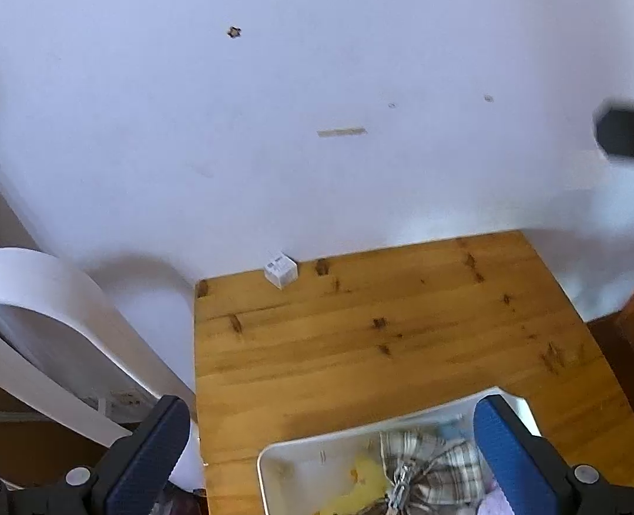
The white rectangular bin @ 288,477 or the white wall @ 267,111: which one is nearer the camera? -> The nearer one is the white rectangular bin.
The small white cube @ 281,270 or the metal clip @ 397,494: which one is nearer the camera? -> The nearer one is the metal clip.
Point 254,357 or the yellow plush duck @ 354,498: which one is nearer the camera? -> The nearer one is the yellow plush duck @ 354,498.
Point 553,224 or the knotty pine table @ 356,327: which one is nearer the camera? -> The nearer one is the knotty pine table @ 356,327.
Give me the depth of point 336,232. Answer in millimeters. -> Close to 610 mm.
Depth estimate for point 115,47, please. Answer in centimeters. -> Its depth is about 34.6 cm.
